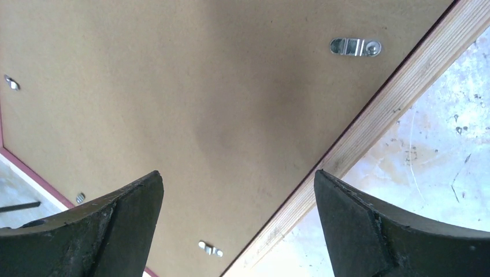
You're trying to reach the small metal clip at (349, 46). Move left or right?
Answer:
The lateral correction needed for the small metal clip at (349, 46) is to the right.
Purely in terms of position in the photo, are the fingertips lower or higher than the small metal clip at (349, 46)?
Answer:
In the photo, the fingertips appear lower than the small metal clip at (349, 46).
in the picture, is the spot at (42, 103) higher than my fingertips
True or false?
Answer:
True.
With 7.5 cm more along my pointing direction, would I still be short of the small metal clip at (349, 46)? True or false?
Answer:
False
